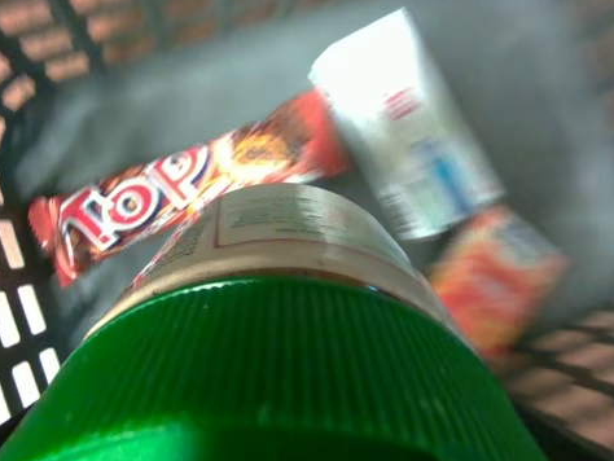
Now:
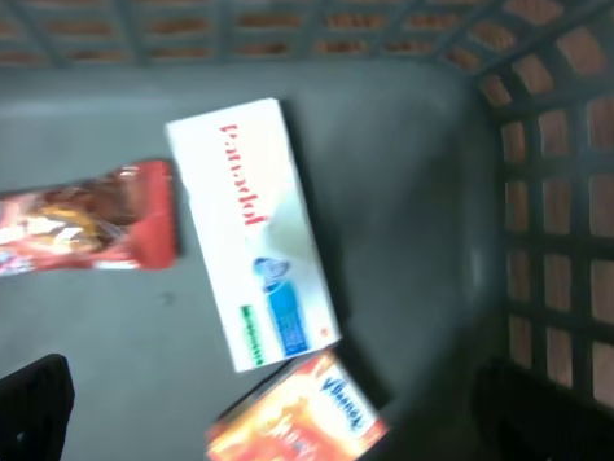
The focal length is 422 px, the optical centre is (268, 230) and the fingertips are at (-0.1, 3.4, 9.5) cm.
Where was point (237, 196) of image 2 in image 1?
[383, 99]
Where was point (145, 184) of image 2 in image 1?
[313, 106]
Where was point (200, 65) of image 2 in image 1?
[324, 11]
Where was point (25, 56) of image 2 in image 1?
[205, 28]
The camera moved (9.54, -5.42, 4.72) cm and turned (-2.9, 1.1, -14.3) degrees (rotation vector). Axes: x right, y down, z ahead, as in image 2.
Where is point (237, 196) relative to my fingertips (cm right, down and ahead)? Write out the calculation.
In image 1: (383, 99)
Lens distortion: small
With the camera's turn undone = (383, 99) rotated by (2.9, -1.1, 14.3) degrees = (408, 108)
Parallax in x = 408 − 237 = 171 px
Pixels from centre = 408 − 268 = 140 px
Depth = (focal length × move right − pixels from centre × move ahead) ÷ parallax = (422 × 9.54 − 140 × 4.72) ÷ 171 = (4025.88 − 660.8) ÷ 171 = 3365.08 ÷ 171 = 19.7 cm
Right of the camera = (x − centre x) × depth ÷ focal length = (237 − 268) × 19.7 ÷ 422 = -1.4 cm
Down from the camera = (y − centre y) × depth ÷ focal length = (196 − 230) × 19.7 ÷ 422 = -1.6 cm
From the fingertips = (right, down, depth) − fingertips = (-1.4, -1.6, 19.7) − (-0.1, 3.4, 9.5) = (-1.3, -5.0, 10.2) cm
Is that point where the fingertips would close? no
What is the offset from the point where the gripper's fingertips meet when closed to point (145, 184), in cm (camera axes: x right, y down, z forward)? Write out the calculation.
In image 1: (313, 106)
Lens distortion: small
With the camera's turn undone = (313, 106) rotated by (2.9, -1.1, 14.3) degrees = (338, 97)
Parallax in x = 338 − 145 = 193 px
Pixels from centre = 338 − 268 = 70 px
Depth = (focal length × move right − pixels from centre × move ahead) ÷ parallax = (422 × 9.54 − 70 × 4.72) ÷ 193 = (4025.88 − 330.4) ÷ 193 = 3695.48 ÷ 193 = 19.1 cm
Right of the camera = (x − centre x) × depth ÷ focal length = (145 − 268) × 19.1 ÷ 422 = -5.6 cm
Down from the camera = (y − centre y) × depth ÷ focal length = (184 − 230) × 19.1 ÷ 422 = -2.1 cm
From the fingertips = (right, down, depth) − fingertips = (-5.6, -2.1, 19.1) − (-0.1, 3.4, 9.5) = (-5.5, -5.5, 9.6) cm
Is that point where the fingertips would close? no
